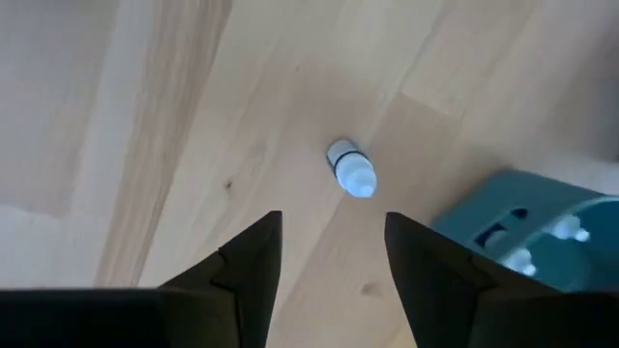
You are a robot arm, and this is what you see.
Counting only the direction the gripper points, the dropper bottle is ahead of the jaw tips by four centimetres.
